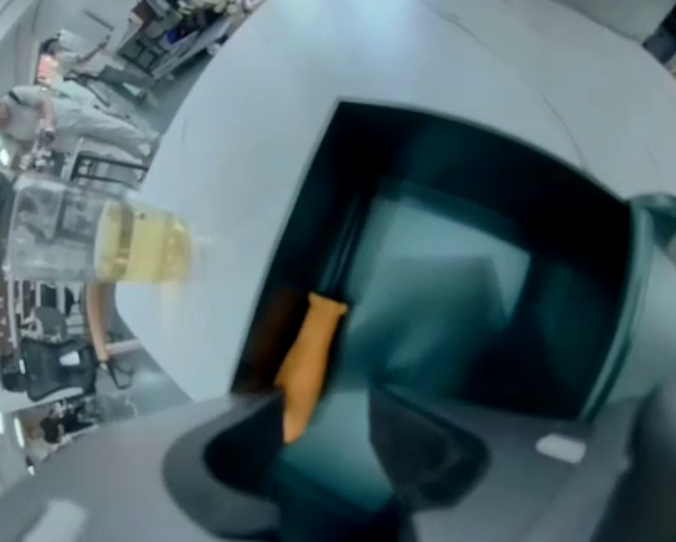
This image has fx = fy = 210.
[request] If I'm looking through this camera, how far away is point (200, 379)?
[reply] 0.140 m
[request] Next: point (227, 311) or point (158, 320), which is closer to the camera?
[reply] point (227, 311)
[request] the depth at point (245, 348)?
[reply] 0.133 m
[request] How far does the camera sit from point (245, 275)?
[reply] 0.134 m
